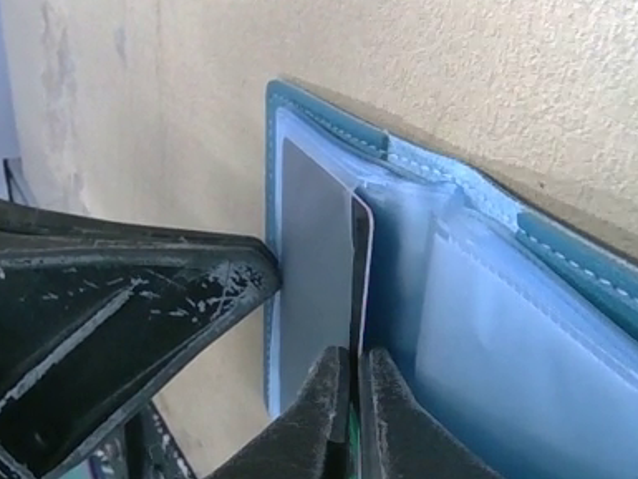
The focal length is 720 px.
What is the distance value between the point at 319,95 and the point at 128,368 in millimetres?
83

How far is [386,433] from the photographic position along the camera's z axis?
0.094m

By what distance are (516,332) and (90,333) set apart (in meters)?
0.109

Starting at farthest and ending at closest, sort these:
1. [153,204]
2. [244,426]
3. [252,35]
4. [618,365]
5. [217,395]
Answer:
1. [153,204]
2. [217,395]
3. [244,426]
4. [252,35]
5. [618,365]

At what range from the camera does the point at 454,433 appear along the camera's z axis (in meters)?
0.131

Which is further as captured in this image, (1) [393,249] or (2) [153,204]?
(2) [153,204]

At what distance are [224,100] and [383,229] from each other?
100 mm

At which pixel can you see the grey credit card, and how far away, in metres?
[314, 257], 0.167 metres

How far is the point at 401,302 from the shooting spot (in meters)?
0.142

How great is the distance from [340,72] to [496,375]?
79mm

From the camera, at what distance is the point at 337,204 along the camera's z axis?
15.3cm

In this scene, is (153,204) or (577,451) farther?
(153,204)

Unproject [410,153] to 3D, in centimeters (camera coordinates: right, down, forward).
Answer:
(1.8, -1.7, 14.2)

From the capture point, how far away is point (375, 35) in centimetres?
15.0

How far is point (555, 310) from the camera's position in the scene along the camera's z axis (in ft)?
0.351

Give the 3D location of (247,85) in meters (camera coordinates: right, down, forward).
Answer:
(-0.020, -0.043, 0.208)

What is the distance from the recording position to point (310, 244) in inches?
6.59

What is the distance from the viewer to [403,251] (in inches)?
5.47
